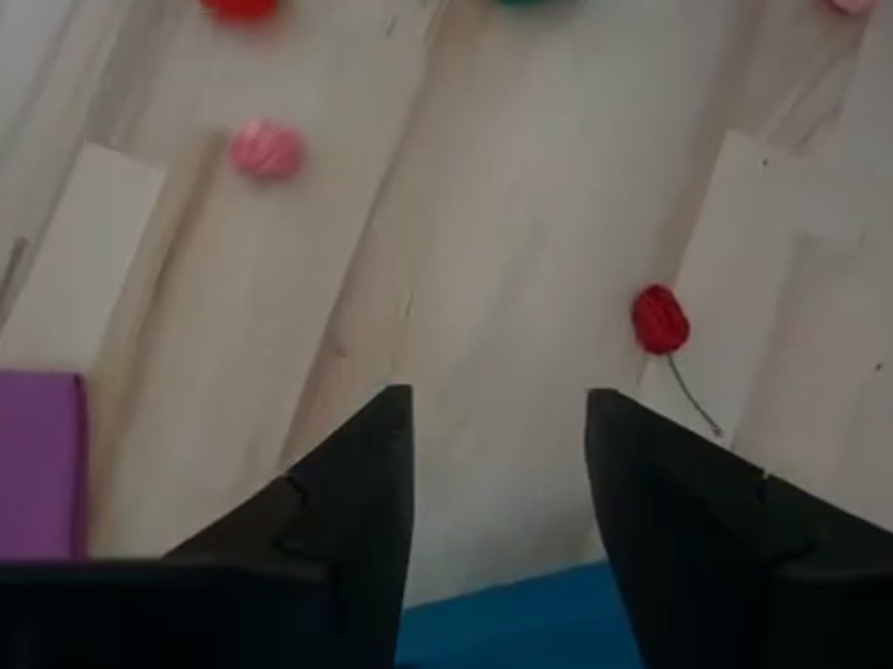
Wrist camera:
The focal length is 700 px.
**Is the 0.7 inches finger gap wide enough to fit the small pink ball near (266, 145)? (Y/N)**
N

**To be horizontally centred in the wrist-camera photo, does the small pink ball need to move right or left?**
Right

